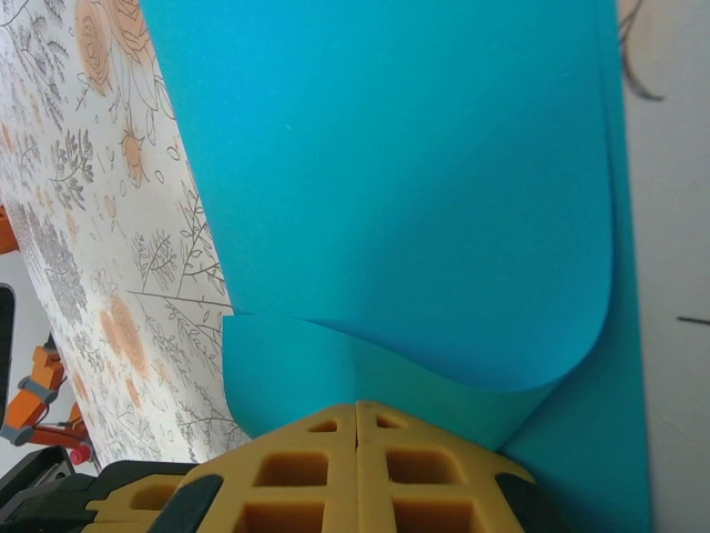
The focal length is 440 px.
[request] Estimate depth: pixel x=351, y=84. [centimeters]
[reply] 6.8
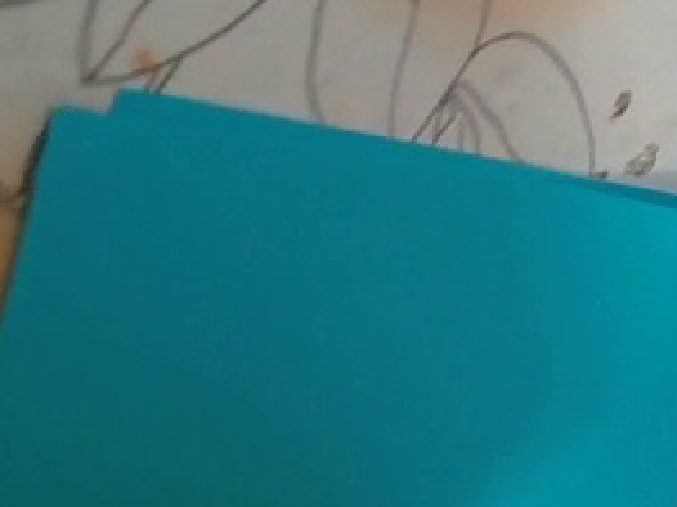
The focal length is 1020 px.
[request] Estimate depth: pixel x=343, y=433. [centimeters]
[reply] 8.0
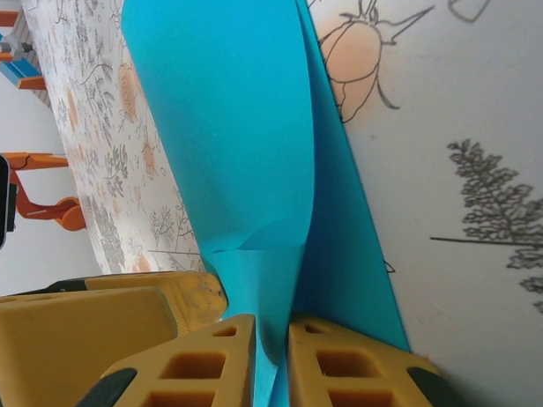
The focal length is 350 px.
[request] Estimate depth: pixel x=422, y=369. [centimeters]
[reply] 6.4
